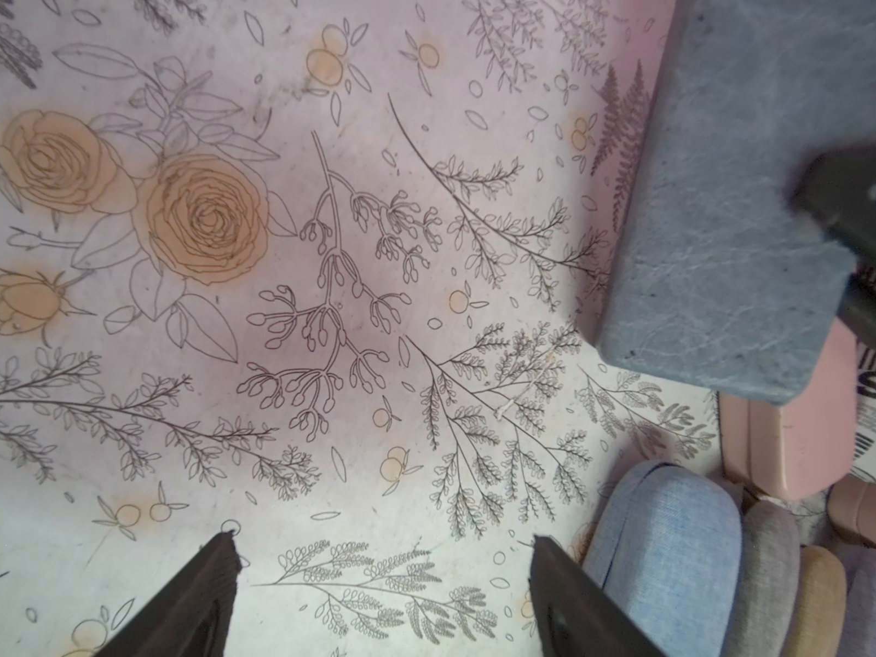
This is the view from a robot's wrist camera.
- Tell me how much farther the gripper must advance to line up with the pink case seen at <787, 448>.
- About 3.2 inches, forward only.
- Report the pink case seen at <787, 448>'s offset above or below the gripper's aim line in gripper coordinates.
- It's 1.7 inches down in the gripper's frame.
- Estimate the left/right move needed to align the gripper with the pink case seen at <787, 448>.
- Maybe 8.0 inches right.
